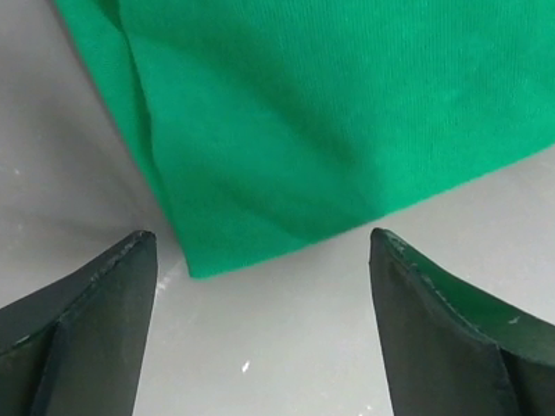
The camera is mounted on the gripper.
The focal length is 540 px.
Input: Please tell me the depth of the point at (x=348, y=323) as seen from the camera.
Options: 0.71 m | 0.36 m | 1.40 m | 0.18 m
Output: 0.18 m
Input: I want to know how far the point at (x=17, y=203) is from the camera.
Options: 0.14 m | 0.03 m | 0.06 m
Output: 0.14 m
Input: What's the depth to the point at (x=151, y=264)?
Options: 0.09 m | 0.14 m | 0.06 m
Output: 0.14 m
Input: Compute the norm of the vector from the point at (x=355, y=24) to the point at (x=228, y=142).
Options: 0.04 m | 0.09 m | 0.02 m | 0.01 m
Output: 0.04 m
